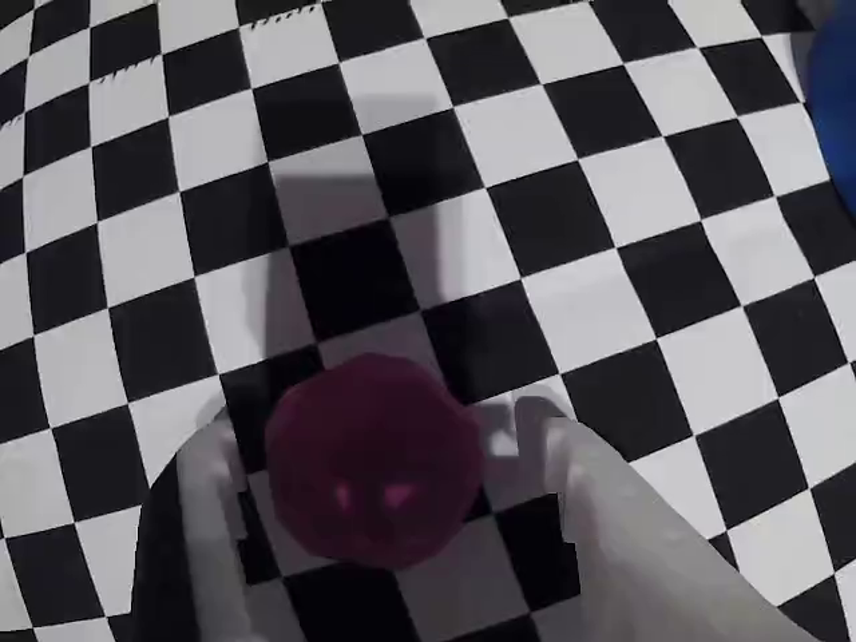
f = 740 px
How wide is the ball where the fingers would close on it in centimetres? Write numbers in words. three centimetres
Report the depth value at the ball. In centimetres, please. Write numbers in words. ten centimetres
